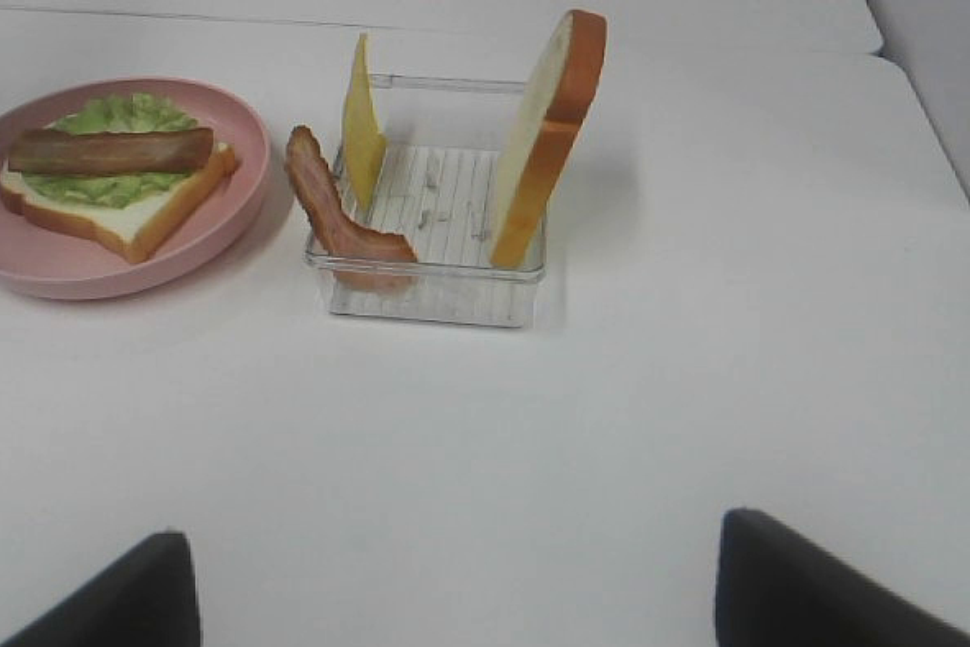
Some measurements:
<question>Euclidean distance, fingertips → the bread at pixel [563, 82]? [centimetres]</question>
<answer>35.0 cm</answer>
